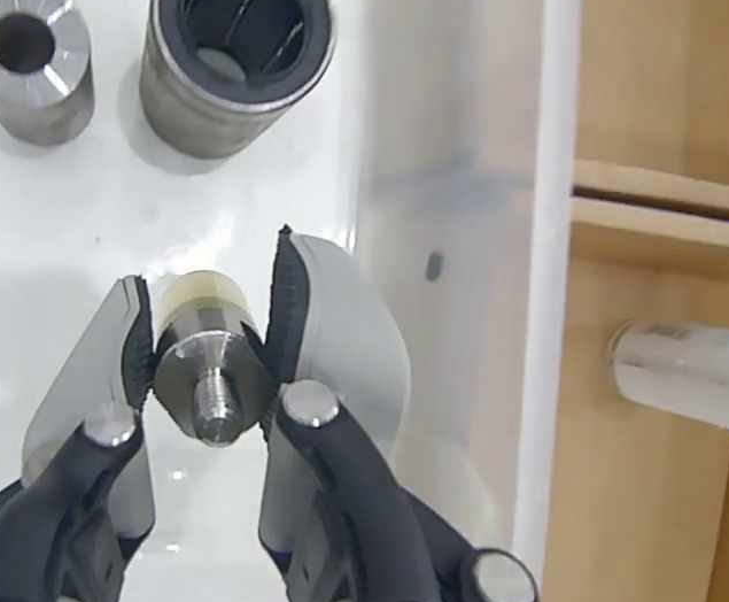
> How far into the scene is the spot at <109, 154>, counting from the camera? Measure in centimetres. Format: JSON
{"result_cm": 19.3}
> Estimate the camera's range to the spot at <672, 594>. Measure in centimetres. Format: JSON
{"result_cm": 32.4}
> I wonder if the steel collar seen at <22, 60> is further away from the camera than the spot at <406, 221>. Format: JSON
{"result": false}
